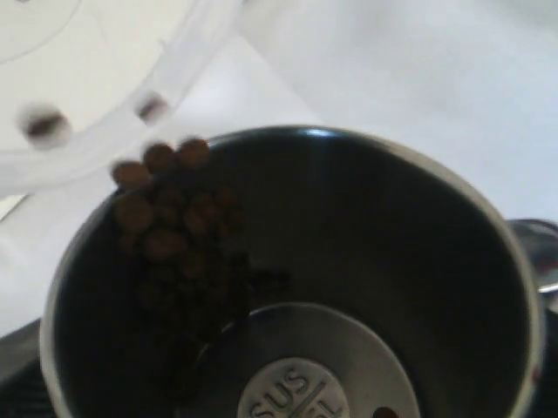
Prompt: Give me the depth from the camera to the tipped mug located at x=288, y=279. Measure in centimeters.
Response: Maybe 12.4 centimeters.

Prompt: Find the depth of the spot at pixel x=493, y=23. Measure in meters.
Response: Around 0.374 meters.

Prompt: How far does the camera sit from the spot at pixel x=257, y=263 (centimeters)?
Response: Around 12.3 centimeters.

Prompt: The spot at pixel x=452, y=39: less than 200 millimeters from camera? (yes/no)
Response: no

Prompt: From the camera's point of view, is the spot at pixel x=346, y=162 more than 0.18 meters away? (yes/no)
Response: no

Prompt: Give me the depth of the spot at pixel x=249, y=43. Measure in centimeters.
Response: The depth is 40.3 centimeters.

